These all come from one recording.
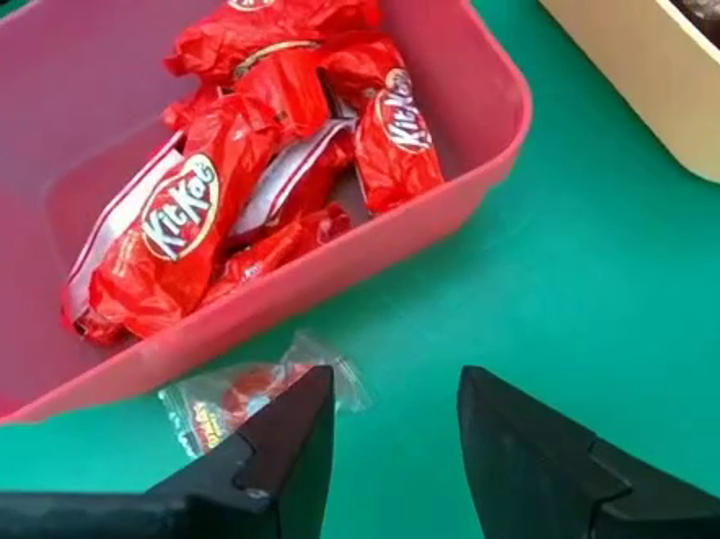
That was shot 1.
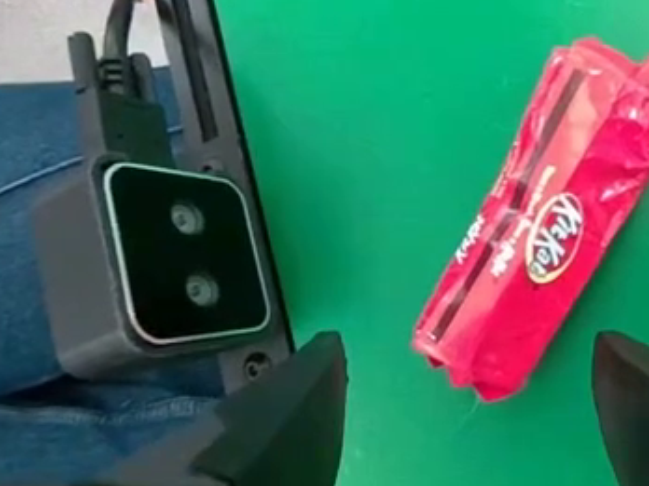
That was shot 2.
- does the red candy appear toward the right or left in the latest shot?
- Right.
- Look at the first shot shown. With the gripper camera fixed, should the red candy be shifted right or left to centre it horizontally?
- Right.
